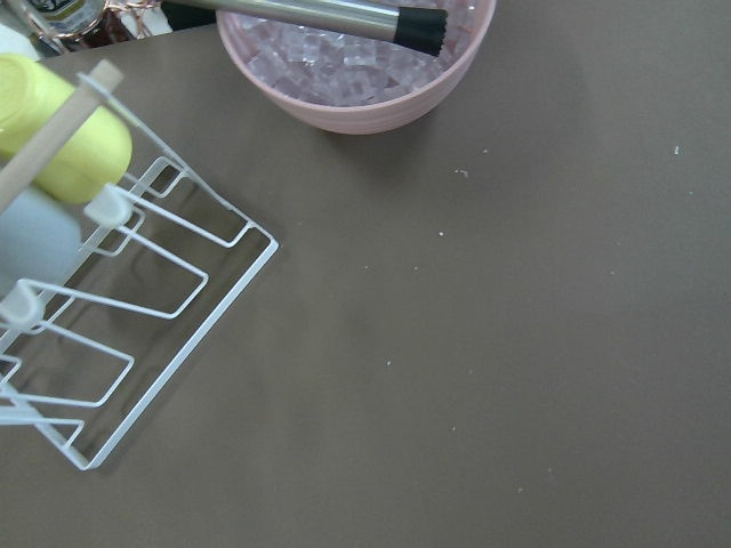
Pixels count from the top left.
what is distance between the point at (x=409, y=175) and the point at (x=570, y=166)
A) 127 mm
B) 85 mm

A

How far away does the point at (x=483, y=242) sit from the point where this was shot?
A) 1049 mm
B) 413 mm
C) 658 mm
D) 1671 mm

B

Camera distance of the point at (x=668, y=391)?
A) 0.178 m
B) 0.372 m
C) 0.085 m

B

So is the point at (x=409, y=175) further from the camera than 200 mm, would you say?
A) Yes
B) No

A

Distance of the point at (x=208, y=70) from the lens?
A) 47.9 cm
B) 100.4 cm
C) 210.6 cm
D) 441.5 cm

A

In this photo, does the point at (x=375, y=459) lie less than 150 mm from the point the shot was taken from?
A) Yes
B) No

B

